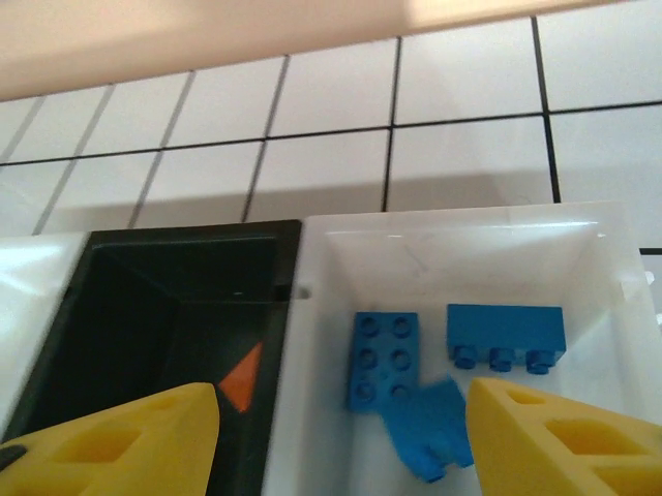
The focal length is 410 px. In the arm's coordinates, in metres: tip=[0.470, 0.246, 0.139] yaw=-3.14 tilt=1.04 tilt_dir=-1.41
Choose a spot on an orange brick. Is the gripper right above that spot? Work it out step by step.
Orange brick: pixel (243, 376)
Going straight down, the gripper lands at: (401, 448)
Offset right in the picture ≈ -0.072 m
Offset up in the picture ≈ 0.034 m
Picture right, in the arm's axes = (cos(yaw), sin(yaw)) = (cos(-3.14), sin(-3.14)) = (-1.000, -0.002)
Picture up, in the arm's axes = (-sin(yaw), cos(yaw)) = (0.002, -1.000)
Move = offset right · picture right + offset up · picture up = -0.072 · (-1.000, -0.002) + 0.034 · (0.002, -1.000) = (0.072, -0.034) m
New position = tip + move = (0.470, 0.246) + (0.072, -0.034) = (0.542, 0.212) m
Length of the move = √(0.072² + (-0.034)²) = 0.080 m
Lined up (within 0.02 m)? 0.080 ≥ 0.02, so no
